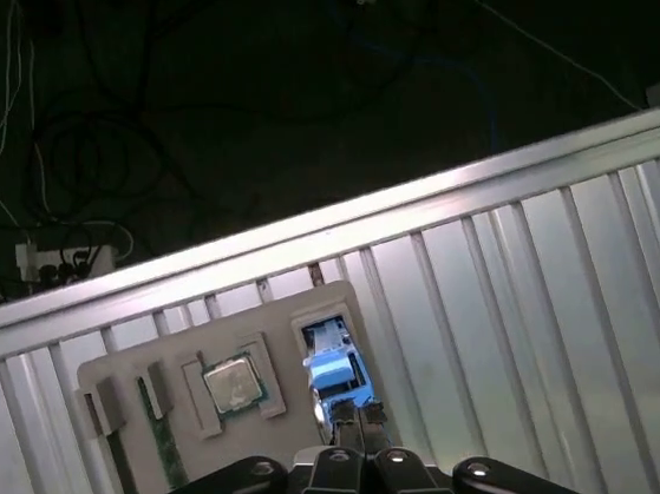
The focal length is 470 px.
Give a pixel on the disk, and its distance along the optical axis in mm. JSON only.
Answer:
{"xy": [333, 369], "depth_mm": 186}

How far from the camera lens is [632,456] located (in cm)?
35.3

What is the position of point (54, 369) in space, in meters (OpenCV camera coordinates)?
(-0.200, 0.089, 0.335)

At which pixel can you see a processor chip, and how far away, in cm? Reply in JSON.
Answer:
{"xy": [230, 384], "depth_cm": 32.2}

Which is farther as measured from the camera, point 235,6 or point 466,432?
point 235,6

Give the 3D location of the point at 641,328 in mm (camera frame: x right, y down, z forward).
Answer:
(238, 62, 355)

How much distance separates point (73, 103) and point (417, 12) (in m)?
0.904

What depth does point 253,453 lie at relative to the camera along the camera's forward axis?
1.094 ft

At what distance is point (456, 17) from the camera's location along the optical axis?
3.929 feet

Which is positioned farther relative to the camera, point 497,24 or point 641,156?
point 497,24

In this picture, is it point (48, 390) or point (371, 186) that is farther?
point (371, 186)

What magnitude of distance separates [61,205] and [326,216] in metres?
1.062

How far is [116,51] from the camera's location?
1.167m

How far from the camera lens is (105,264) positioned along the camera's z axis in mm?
1135

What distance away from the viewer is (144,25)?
1166 millimetres

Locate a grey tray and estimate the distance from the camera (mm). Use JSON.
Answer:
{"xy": [138, 367], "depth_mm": 311}

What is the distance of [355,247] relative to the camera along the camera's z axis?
0.347 m

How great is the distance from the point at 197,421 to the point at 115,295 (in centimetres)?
11.0

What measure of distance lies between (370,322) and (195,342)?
127mm

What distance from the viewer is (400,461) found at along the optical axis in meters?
0.113
